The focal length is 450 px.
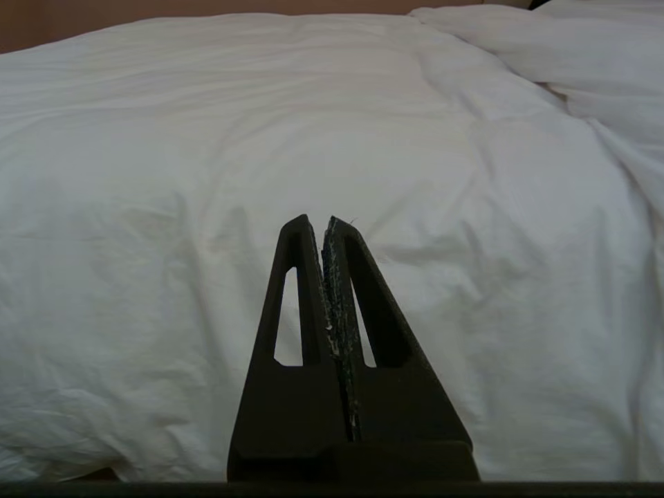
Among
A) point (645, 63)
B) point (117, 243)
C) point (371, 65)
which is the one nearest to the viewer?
point (117, 243)

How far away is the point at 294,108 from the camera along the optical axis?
1.968 ft

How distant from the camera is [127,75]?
0.770 metres

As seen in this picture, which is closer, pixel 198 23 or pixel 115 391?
pixel 115 391

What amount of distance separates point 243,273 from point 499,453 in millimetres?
340

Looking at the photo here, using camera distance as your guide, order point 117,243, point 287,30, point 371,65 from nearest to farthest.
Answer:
point 117,243 → point 371,65 → point 287,30

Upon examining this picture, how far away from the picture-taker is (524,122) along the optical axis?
1.964ft

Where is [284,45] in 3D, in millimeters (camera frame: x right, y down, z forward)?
(-115, -486, 1061)

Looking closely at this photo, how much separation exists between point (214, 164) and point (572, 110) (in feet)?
1.586

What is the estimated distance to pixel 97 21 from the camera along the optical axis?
7.787 ft

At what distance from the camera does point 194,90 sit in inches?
26.93

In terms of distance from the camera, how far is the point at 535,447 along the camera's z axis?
0.497 m

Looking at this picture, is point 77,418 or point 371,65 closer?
point 77,418

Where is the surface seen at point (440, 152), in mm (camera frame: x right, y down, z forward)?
(121, -108, 516)

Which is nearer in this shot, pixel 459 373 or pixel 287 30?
pixel 459 373

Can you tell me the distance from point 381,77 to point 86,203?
0.579 m

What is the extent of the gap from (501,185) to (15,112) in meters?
0.625

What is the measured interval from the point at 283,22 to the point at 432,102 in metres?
1.043

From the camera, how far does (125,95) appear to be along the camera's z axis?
2.134ft

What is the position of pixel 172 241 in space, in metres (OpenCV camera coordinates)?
(-0.161, -0.008, 0.438)

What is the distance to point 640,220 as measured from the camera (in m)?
0.460

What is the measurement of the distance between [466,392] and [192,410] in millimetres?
291

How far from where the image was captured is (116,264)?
1.422 ft
